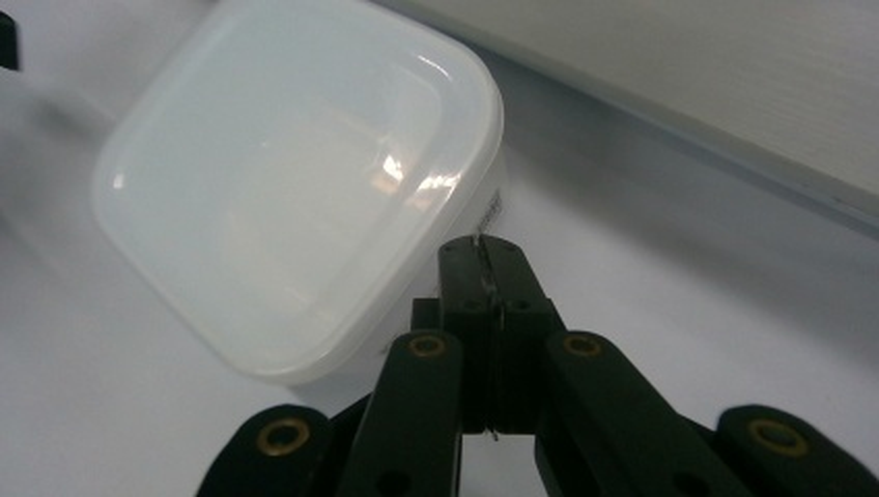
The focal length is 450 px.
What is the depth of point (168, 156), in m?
0.148
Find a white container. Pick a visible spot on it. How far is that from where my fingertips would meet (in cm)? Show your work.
Where the fingertips would meet: pixel (474, 274), depth ~ 11.2 cm
White container: pixel (297, 164), depth ~ 13.4 cm
Forward = object depth - fingertip depth = 13.4 - 11.2 = 2.2 cm
Right of the fingertips ~ -5.1 cm
Down from the fingertips ~ -3.1 cm
Total distance = sqrt(forward**2 + right**2 + down**2) = sqrt(2.2**2 + (-5.1)**2 + (-3.1)**2) = 6.4 cm
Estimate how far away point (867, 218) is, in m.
0.144
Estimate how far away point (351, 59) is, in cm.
14.0
